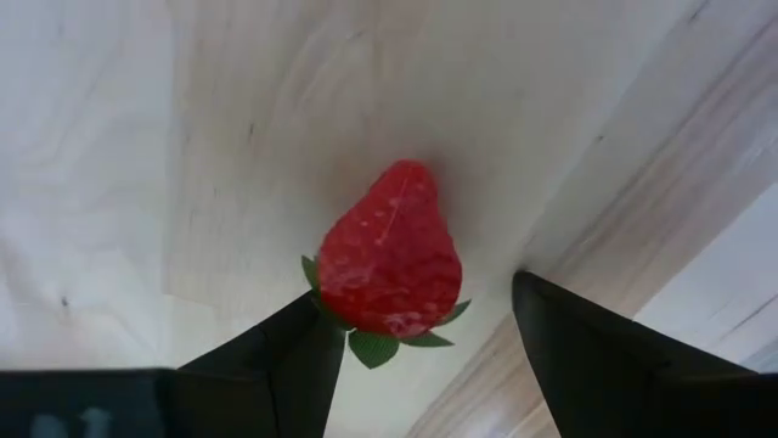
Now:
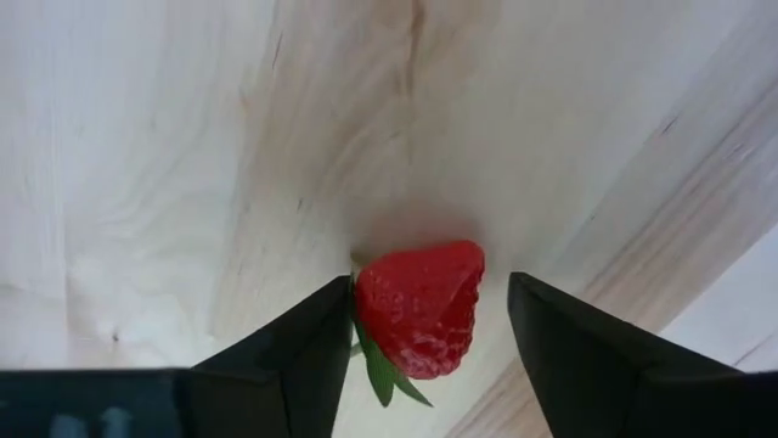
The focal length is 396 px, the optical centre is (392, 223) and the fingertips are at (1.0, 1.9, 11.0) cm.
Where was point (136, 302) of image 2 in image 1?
[80, 260]
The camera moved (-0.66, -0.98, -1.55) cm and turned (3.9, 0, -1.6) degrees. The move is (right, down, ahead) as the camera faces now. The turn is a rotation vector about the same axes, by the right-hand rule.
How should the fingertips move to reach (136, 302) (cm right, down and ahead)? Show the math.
Match in image 1: (80, 260)
Lens distortion: small
Without the rotation = (80, 260) rotated by (-3.9, 0, 1.6) degrees = (76, 279)
Parallax in x = 76 - 136 = -60 px
Pixels from centre = 76 - 392 = -316 px
Depth = (focal length * move right - pixels from centre * move ahead) / parallax = (396 * (-0.66) - (-316) * (-1.55)) / (-60) = (-261.36 - 489.8) / (-60) = -751.16 / (-60) = 12.5 cm
Right of the camera = (x - centre x) * depth / focal length = (136 - 392) * 12.5 / 396 = -8.1 cm
Down from the camera = (y - centre y) * depth / focal length = (302 - 223) * 12.5 / 396 = 2.5 cm
Offset = (right, down, depth) - fingertips = (-8.1, 2.5, 12.5) - (1.0, 1.9, 11.0) = (-9.1, 0.6, 1.5) cm
Between the fingers? no
